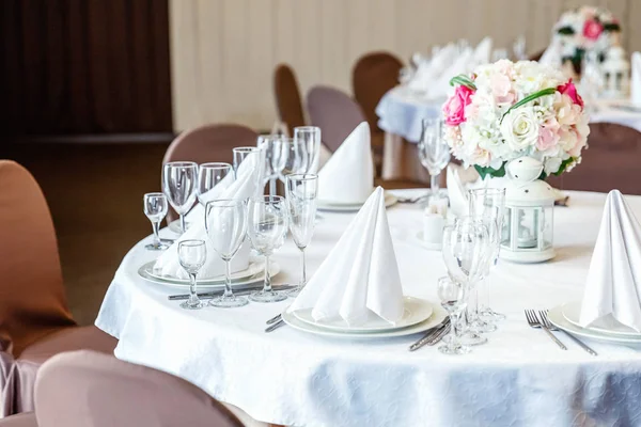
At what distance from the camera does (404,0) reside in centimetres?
995

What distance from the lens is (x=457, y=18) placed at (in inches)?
396

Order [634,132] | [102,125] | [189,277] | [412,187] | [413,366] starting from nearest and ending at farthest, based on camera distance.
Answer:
[413,366]
[189,277]
[634,132]
[412,187]
[102,125]

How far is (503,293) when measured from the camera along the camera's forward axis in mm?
2045

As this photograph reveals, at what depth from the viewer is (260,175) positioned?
236 centimetres

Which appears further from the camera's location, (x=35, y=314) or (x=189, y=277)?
(x=35, y=314)

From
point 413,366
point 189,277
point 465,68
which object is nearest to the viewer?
point 413,366

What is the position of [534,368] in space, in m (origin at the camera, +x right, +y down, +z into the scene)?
(0.36, 0.26, 1.66)

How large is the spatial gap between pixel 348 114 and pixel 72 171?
384 centimetres

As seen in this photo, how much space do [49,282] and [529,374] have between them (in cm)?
155

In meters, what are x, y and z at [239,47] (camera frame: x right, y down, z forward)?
(-0.80, -1.65, 9.83)

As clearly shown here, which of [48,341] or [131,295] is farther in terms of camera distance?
[48,341]

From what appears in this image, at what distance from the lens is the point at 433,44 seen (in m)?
10.0

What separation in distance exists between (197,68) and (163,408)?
8765 mm

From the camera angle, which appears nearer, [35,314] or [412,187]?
[35,314]

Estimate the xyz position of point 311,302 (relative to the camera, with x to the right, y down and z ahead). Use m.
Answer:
(-0.02, 0.17, 1.85)

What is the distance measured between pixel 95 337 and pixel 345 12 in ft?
25.2

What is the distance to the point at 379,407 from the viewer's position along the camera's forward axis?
1.72 meters

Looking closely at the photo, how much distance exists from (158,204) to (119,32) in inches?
300

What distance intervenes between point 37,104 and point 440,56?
5.14 meters

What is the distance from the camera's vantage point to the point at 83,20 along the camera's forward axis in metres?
9.57

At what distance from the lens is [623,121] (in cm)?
473

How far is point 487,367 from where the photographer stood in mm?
1664
